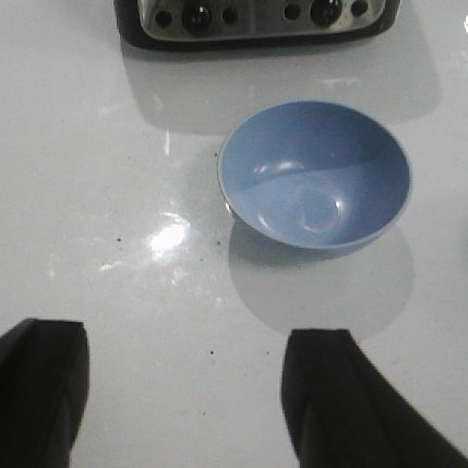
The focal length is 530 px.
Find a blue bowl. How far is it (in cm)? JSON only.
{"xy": [313, 174], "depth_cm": 43.8}
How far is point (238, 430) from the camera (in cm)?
34.3
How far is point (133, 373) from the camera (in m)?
0.36
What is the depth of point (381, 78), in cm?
49.8
